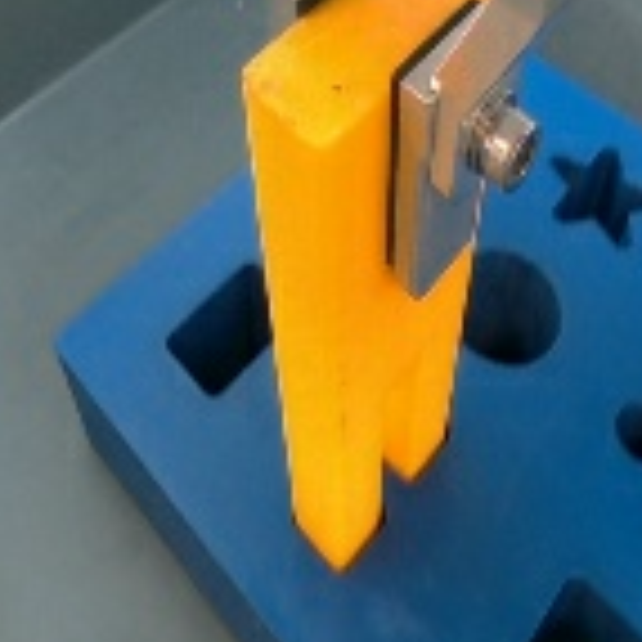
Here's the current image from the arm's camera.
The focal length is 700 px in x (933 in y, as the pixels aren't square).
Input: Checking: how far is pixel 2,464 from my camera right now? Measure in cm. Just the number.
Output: 28.7
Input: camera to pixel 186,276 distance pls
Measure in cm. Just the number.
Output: 26.8
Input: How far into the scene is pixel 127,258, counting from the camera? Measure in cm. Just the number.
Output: 34.1
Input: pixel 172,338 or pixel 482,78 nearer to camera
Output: pixel 482,78
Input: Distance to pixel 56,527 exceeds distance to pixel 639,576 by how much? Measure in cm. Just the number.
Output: 6.6
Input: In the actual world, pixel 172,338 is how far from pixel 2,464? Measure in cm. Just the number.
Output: 9.0
